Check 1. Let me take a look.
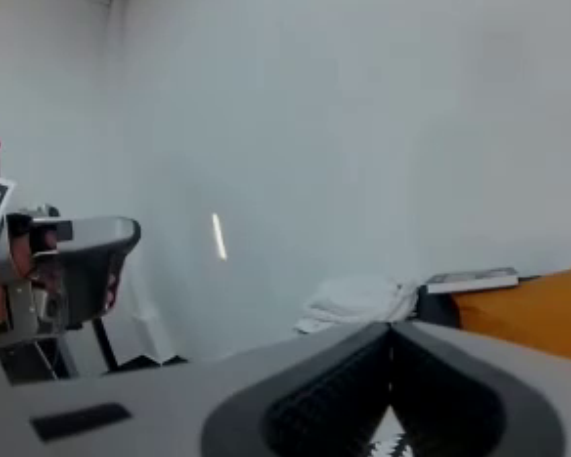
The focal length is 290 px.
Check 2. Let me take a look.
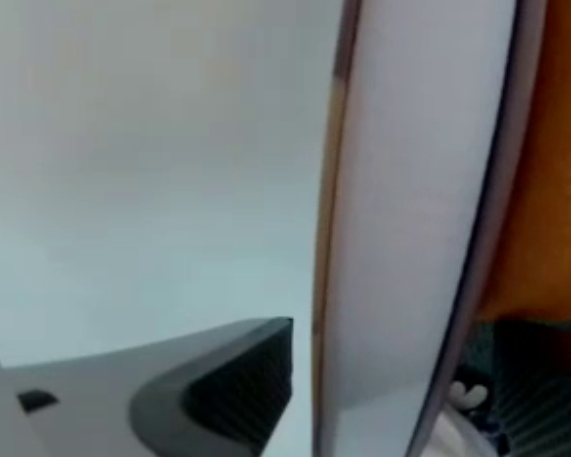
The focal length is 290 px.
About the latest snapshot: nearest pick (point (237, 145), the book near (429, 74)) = The book near (429, 74)
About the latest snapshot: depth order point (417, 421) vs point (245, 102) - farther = Point (245, 102)
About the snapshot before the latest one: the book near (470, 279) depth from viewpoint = 61.1 centimetres
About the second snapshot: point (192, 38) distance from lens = 15.6 centimetres
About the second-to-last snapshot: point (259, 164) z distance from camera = 111.6 centimetres
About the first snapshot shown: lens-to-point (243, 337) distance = 141.7 centimetres
